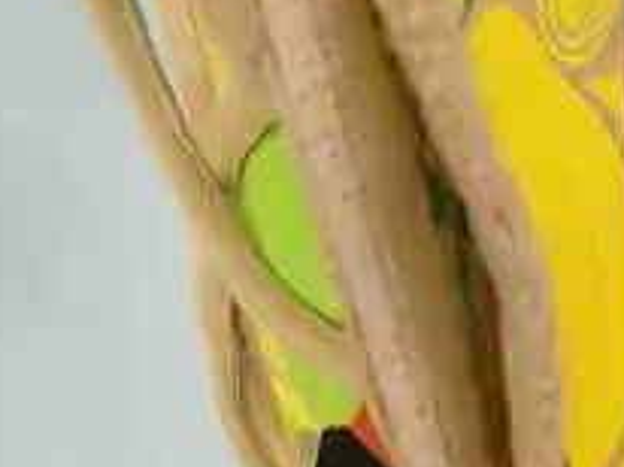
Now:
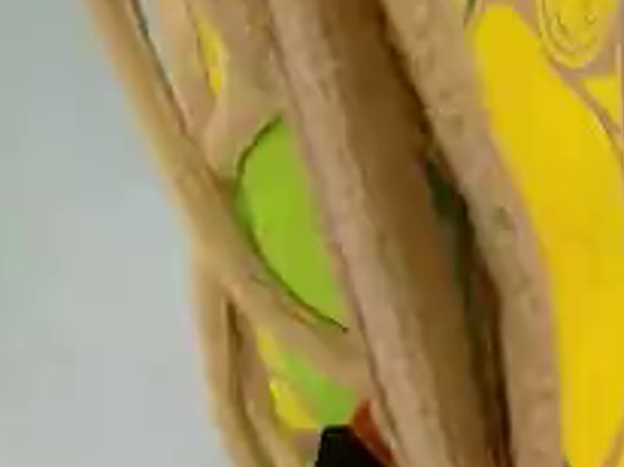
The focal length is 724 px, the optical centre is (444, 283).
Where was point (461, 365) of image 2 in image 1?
moved
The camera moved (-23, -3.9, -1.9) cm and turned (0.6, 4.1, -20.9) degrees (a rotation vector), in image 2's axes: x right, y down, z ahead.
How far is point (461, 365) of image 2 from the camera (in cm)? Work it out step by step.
Same point in image 1: it moved, so can't triangulate
Depth ≈ 11.6 cm
